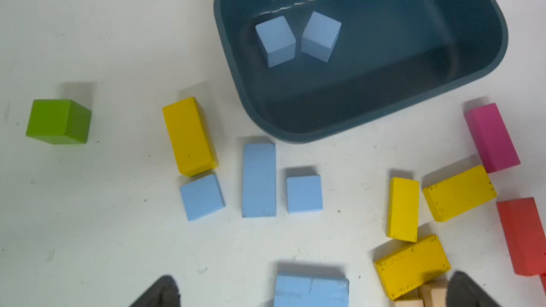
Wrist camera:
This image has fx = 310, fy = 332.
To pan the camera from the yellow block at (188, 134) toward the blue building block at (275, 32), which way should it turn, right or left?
right

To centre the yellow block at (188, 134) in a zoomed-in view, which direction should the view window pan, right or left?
left

